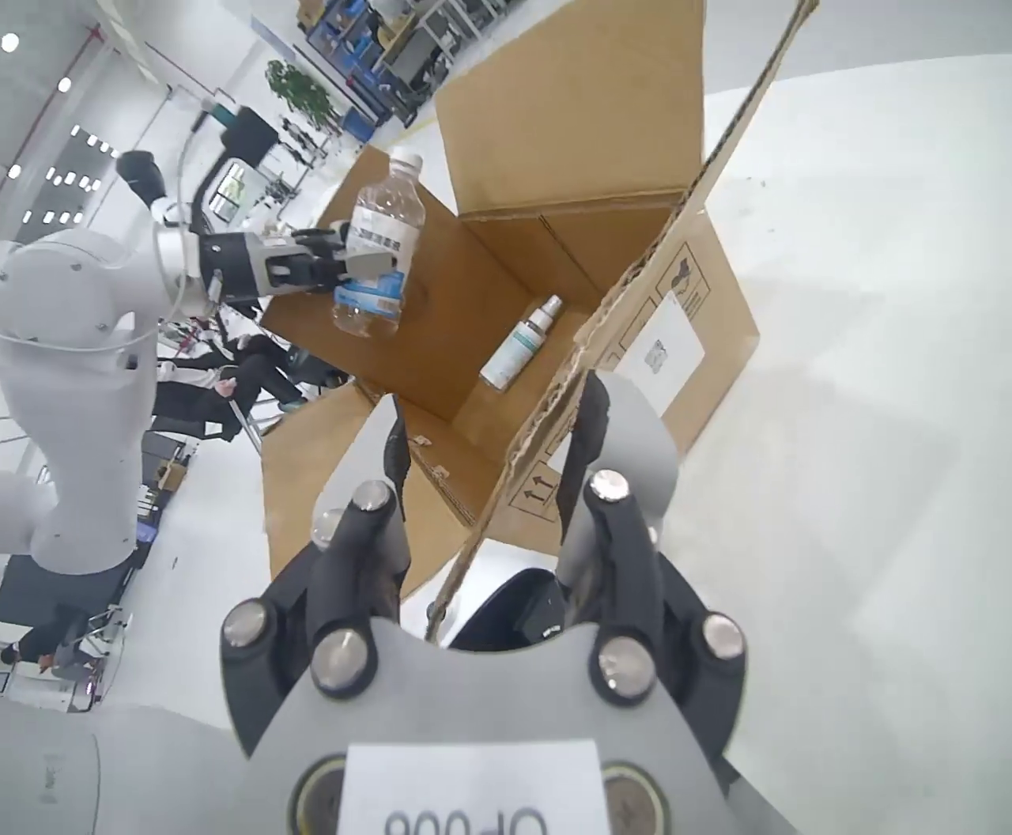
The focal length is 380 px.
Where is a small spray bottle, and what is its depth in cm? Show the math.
Position in the image: (522, 345)
Edges: (489, 385), (559, 297)
Span in pixels = √((559 − 489)² + (385 − 297)²) = 112 px
Physical span ≈ 13.7 cm
Distance = focal length × physical span / span in pixels = 380 × 13.7 / 112 = 46.5 cm
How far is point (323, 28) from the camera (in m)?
3.139
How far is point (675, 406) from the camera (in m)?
0.267
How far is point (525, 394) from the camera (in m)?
0.463
